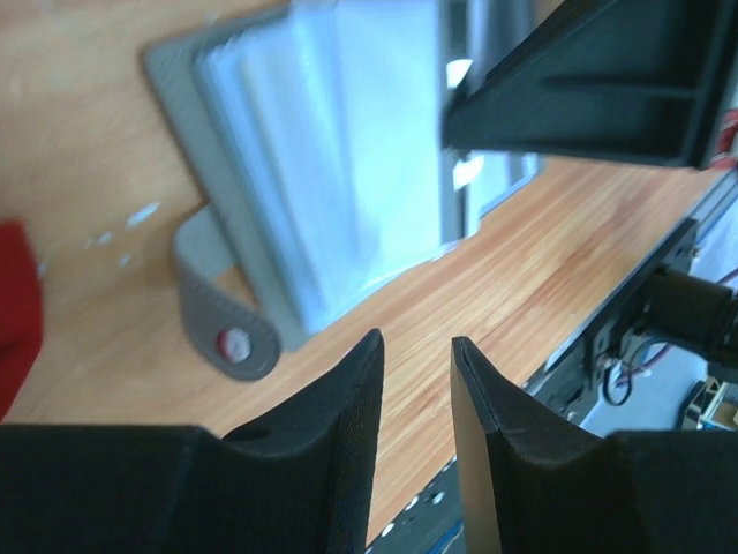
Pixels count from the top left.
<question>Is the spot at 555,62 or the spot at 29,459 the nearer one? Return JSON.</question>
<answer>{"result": "spot at 29,459"}</answer>
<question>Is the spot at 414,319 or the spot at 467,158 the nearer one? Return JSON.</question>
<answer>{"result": "spot at 467,158"}</answer>
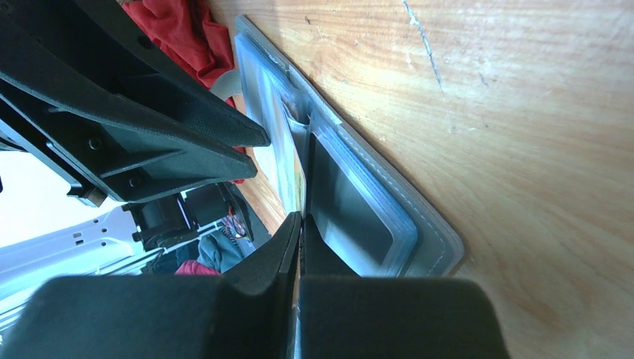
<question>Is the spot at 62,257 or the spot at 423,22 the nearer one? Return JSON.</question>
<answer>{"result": "spot at 423,22"}</answer>
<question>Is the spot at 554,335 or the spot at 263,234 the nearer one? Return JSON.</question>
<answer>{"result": "spot at 554,335"}</answer>
